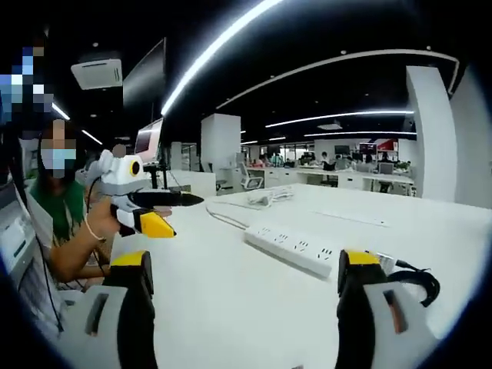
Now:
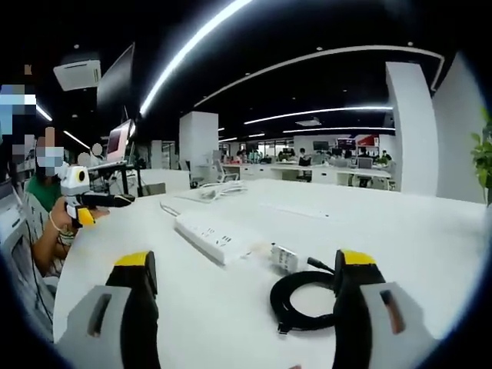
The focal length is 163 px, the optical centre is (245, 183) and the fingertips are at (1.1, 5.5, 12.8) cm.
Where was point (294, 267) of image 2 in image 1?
[390, 269]
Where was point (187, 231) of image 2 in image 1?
[272, 245]
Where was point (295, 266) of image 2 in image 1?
[392, 268]
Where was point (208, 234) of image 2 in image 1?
[303, 247]
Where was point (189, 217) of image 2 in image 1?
[266, 229]
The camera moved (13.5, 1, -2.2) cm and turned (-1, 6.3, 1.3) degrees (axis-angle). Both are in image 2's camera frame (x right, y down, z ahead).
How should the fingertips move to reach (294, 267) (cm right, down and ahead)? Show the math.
Same point in image 1: (390, 269)
Lens distortion: too large to triangulate
Depth ≈ 18.6 cm
Right of the camera ≈ 6.3 cm
Down from the camera ≈ 11.0 cm
Offset = (right, down, depth) − fingertips = (6.3, 11.0, 18.6) − (1.1, 5.5, 12.8) = (5.2, 5.5, 5.8) cm
Between the fingers? no
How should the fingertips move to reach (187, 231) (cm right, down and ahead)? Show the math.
Same point in image 1: (272, 245)
Lens distortion: too large to triangulate
Depth ≈ 30.6 cm
Right of the camera ≈ -11.7 cm
Down from the camera ≈ 9.7 cm
Offset = (right, down, depth) − fingertips = (-11.7, 9.7, 30.6) − (1.1, 5.5, 12.8) = (-12.8, 4.2, 17.8) cm
Between the fingers? no
